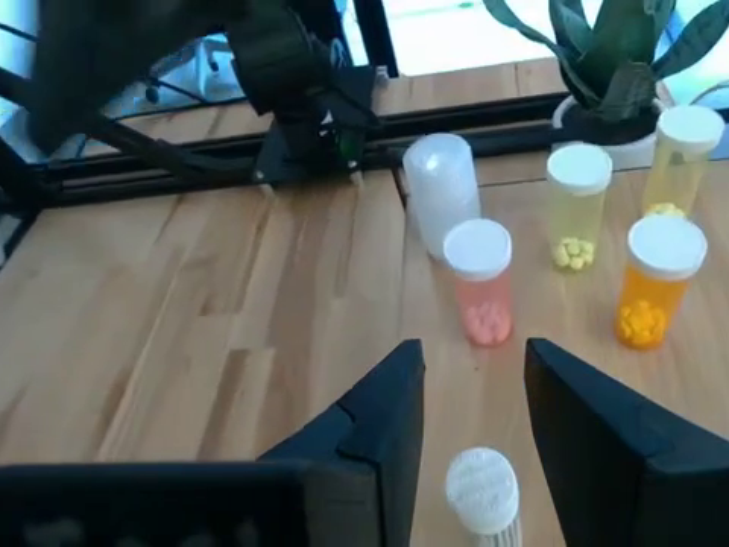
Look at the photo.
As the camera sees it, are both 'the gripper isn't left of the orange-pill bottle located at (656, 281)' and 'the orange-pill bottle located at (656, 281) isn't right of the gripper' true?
no
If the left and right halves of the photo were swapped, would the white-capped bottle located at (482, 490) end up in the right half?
no
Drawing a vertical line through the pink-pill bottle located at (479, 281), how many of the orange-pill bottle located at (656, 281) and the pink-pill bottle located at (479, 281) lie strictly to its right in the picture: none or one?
one
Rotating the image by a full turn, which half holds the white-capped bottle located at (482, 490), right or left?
right
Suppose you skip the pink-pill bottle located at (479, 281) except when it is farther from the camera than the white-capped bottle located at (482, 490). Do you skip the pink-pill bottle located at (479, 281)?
no
